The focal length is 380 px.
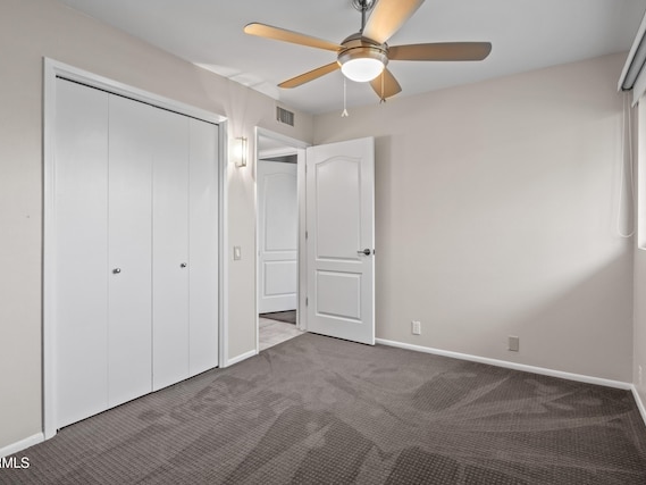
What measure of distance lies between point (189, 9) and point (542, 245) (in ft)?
10.3

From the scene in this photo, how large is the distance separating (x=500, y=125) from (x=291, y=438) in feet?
9.84

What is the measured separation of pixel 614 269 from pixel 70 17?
162 inches

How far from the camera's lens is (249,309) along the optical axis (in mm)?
3600

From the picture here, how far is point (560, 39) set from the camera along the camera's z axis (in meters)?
2.68

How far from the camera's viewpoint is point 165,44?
2.71 metres

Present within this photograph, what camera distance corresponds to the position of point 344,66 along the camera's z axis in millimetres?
1948

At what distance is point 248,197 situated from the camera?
3555 millimetres

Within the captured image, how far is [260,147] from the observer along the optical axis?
5416 mm

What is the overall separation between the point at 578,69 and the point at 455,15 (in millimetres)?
1378

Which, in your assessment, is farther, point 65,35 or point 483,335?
point 483,335

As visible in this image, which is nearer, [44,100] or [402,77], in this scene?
[44,100]

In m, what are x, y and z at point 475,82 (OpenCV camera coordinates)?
(1.36, -1.43, 3.46)

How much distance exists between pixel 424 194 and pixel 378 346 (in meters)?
1.60

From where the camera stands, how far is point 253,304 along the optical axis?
3.65 meters

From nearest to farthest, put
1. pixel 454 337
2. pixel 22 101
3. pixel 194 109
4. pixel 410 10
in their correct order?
pixel 410 10
pixel 22 101
pixel 194 109
pixel 454 337

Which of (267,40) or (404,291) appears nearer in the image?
(267,40)

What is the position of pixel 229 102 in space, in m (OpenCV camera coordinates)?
(-0.83, -1.24, 3.35)

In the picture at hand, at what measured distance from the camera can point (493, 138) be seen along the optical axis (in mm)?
3401

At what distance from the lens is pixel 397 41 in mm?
2625

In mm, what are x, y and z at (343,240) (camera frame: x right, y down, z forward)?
(218, -24, 4150)

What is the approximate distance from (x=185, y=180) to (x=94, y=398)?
166 centimetres

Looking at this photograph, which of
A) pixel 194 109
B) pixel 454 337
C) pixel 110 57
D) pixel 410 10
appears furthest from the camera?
pixel 454 337
